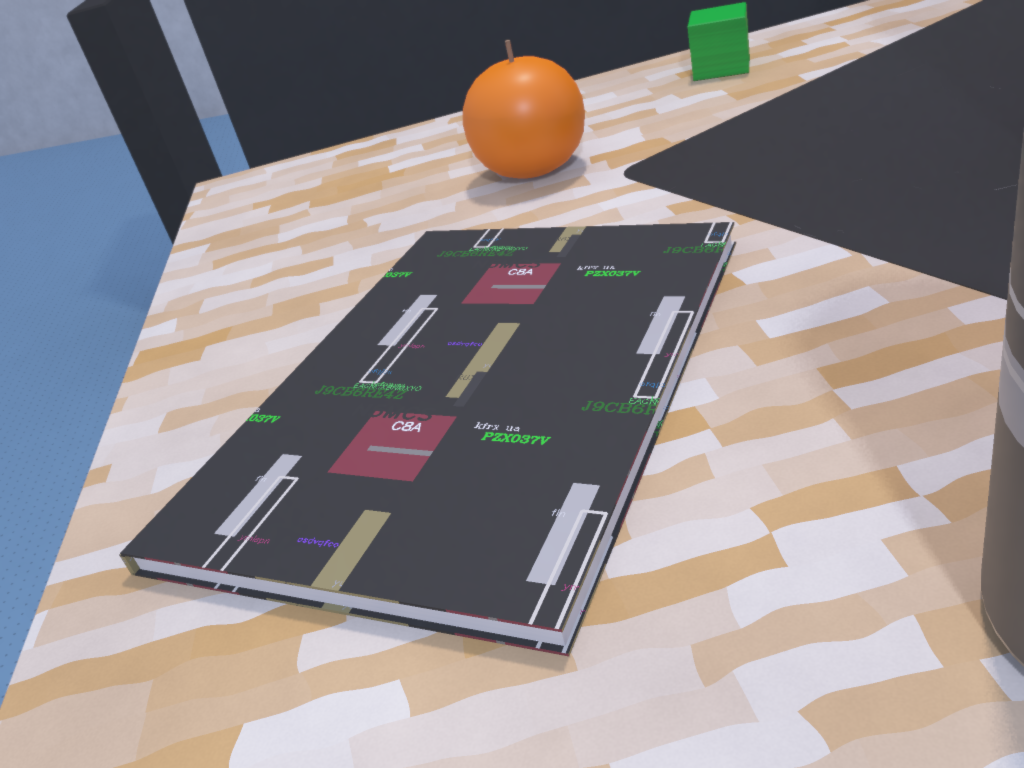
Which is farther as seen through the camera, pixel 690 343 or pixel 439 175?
pixel 439 175

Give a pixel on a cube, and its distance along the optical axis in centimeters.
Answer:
(719, 42), 52.4 centimeters

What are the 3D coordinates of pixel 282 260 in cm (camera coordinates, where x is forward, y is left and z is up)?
(45.0, 11.4, 6.1)

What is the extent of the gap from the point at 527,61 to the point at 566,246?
124mm

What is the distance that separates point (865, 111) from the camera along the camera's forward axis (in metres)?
0.444

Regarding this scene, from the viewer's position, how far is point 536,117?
0.431 m

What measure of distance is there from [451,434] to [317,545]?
54 millimetres

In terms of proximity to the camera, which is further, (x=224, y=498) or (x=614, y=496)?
(x=224, y=498)

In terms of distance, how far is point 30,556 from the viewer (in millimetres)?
1549

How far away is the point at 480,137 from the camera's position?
0.443 meters

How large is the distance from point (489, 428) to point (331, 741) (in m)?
0.104

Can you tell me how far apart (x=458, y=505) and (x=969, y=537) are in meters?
0.129

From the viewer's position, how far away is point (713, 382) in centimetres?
28.9

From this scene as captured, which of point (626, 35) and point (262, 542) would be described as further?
point (626, 35)

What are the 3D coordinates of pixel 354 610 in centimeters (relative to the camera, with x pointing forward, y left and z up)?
(23.9, 4.2, -6.0)

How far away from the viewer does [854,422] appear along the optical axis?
259 millimetres

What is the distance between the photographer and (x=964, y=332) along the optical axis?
11.12 inches

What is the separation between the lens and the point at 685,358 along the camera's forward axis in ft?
0.991
